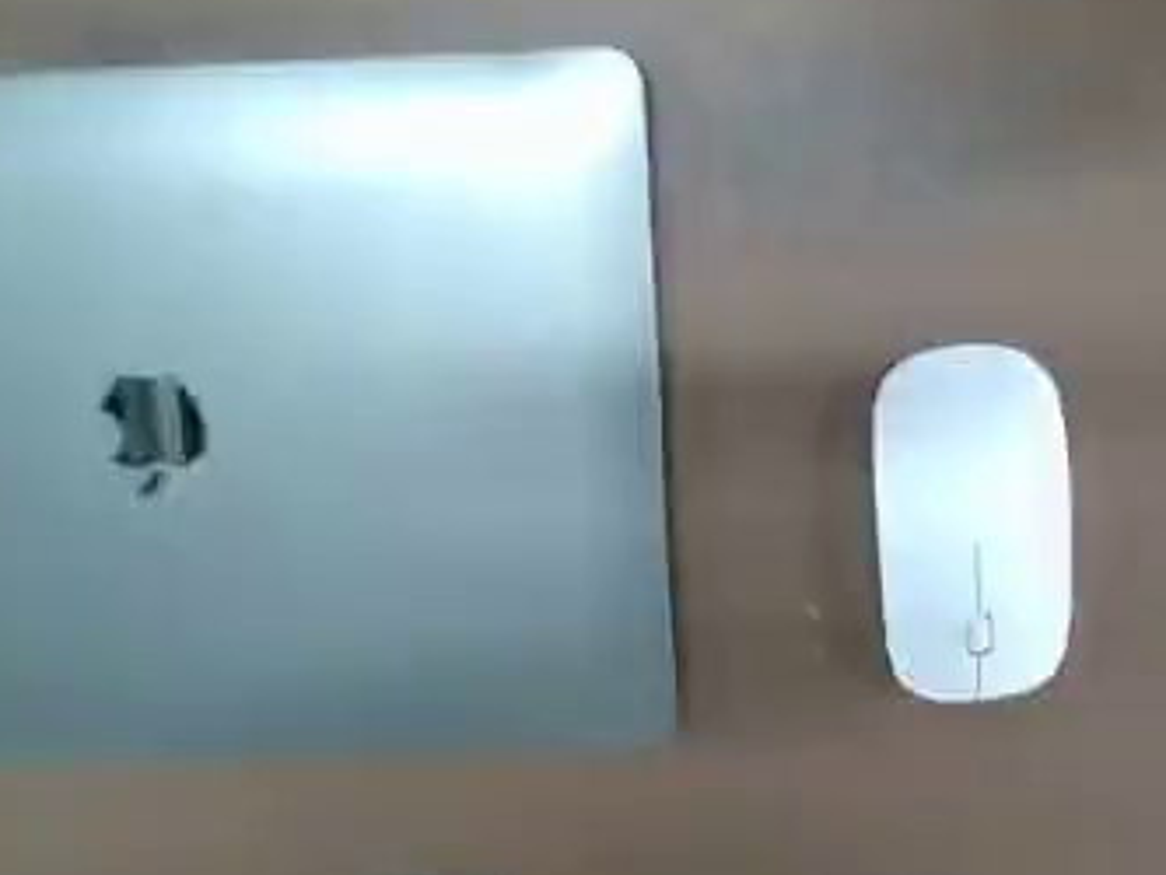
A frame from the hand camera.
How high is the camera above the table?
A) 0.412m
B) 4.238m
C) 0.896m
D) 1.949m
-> A) 0.412m
